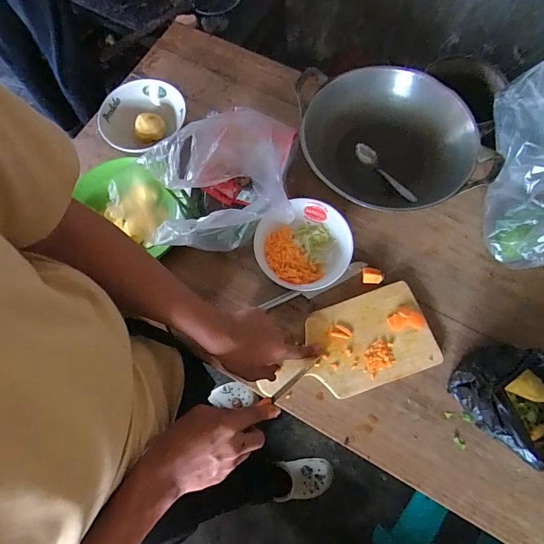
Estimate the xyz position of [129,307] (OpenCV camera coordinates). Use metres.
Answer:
(-0.169, 0.042, 0.444)

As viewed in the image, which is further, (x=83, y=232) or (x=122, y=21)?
(x=122, y=21)

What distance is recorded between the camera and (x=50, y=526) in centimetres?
25.5

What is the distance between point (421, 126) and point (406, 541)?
1.020 m

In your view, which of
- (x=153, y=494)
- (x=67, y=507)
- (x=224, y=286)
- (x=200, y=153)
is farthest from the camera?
(x=224, y=286)

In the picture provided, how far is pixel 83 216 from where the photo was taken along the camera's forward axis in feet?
1.294

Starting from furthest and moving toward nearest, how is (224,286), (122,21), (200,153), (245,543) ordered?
(122,21) > (245,543) > (224,286) > (200,153)

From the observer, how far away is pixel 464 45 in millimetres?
1351

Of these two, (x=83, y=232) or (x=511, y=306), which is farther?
(x=511, y=306)

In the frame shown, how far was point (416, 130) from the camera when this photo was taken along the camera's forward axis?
676 mm

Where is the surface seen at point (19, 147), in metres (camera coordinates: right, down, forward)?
(-0.189, -0.093, 0.280)

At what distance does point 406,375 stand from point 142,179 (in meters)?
0.555

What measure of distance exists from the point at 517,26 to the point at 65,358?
5.306 feet

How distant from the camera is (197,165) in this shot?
50.9 cm

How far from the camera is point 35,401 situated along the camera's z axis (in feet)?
0.724

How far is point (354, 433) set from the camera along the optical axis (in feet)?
1.859

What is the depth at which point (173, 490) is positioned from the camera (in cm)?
40.7

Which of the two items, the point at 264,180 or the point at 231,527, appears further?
the point at 231,527

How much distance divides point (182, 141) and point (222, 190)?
0.556 ft

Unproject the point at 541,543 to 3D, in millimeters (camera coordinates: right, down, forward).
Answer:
(371, 373, 515)

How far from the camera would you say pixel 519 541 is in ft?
1.701

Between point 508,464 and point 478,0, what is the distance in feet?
4.616

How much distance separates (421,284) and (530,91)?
312 millimetres
